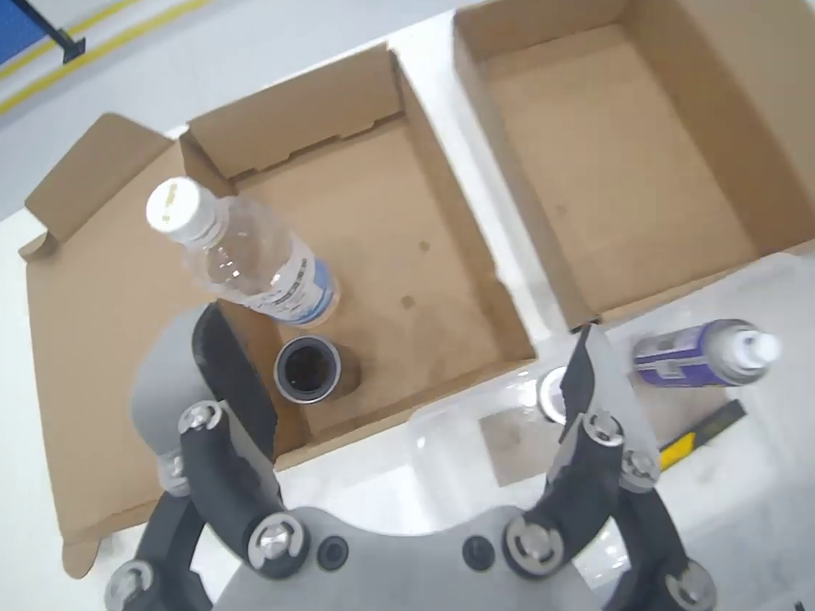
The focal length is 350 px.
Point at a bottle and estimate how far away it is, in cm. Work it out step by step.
Position in the image: (242, 251)
Endpoints: (207, 287), (276, 218)
Size in pixels = sqrt((276 - 207)**2 + (287 - 218)**2) = 98 px
True size ~ 5.9 cm
Distance from the camera = focal length * true size / size in pixels = 350 * 5.9 / 98 = 21.1 cm
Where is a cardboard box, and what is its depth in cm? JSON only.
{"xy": [675, 120], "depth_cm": 34.3}
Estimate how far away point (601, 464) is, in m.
0.076
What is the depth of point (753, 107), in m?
0.272
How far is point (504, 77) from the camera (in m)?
0.372
